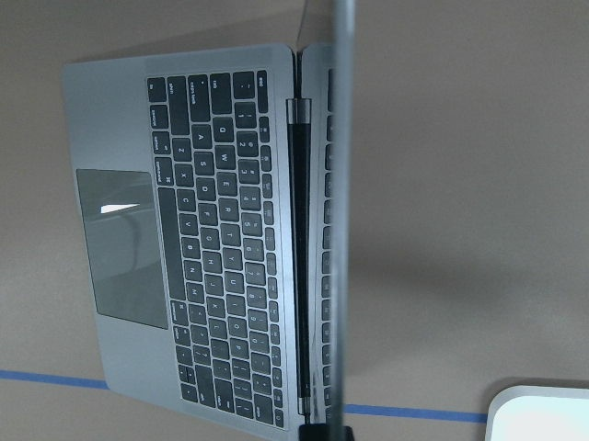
point (453, 84) depth (from camera) ... 0.302 meters
point (400, 331) distance from lens ... 0.352 meters
point (265, 122) z-depth ... 0.303 meters
